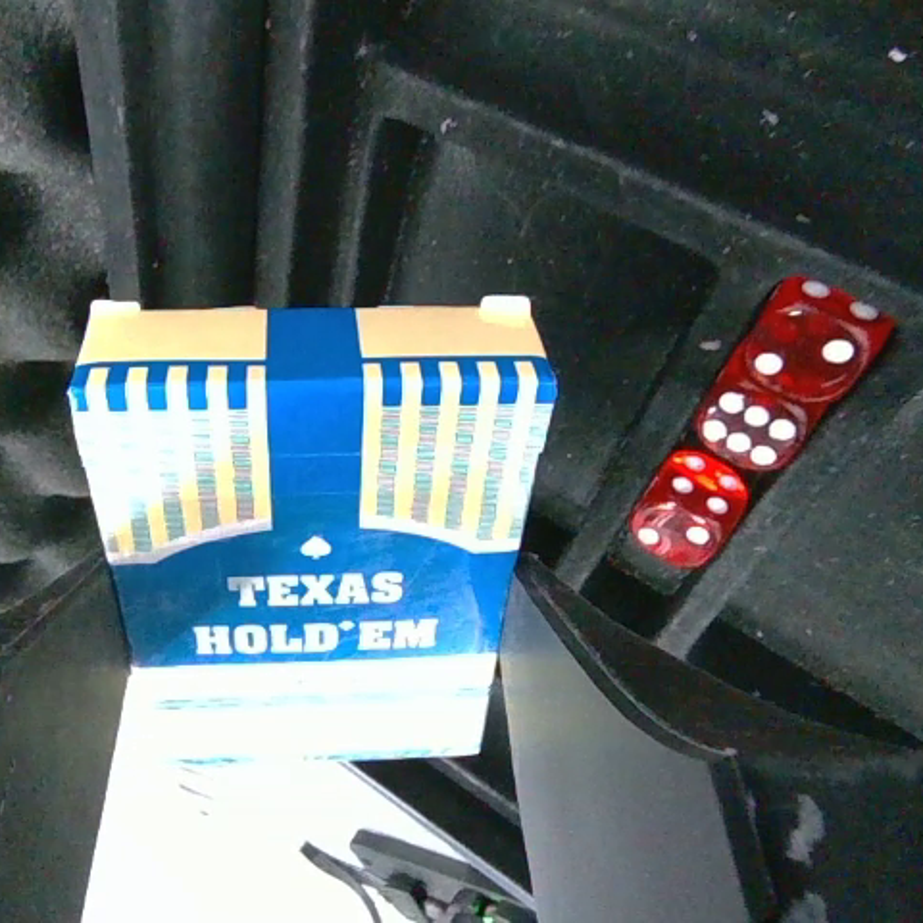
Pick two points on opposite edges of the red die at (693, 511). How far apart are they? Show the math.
True size ≈ 1.8 cm
Edge pixels: (652, 484), (729, 534)
Size in the image = √((729 - 652)² + (534 - 484)²) = 92 px
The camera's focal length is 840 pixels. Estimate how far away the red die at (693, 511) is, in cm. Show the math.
Distance = focal length · true size / size in the image = 840 · 1.8 / 92 = 16.4 cm
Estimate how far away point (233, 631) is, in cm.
13.8
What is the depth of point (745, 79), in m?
0.13
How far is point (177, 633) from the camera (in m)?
0.14
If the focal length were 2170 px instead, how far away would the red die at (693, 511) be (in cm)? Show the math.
Distance = focal length · true size / size in the image = 2170 · 1.8 / 92 = 42.5 cm
